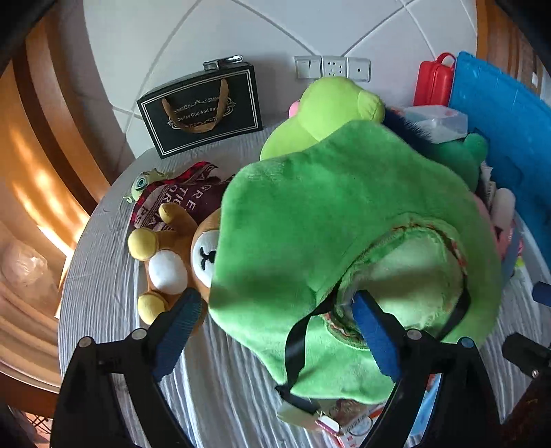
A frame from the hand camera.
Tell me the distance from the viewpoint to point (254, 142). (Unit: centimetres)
43 centimetres.
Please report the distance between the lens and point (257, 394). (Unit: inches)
8 inches.
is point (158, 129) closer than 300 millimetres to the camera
No.
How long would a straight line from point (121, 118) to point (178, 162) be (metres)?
0.23 metres.
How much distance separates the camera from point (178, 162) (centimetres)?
42 centimetres.
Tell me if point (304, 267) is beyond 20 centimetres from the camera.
No.
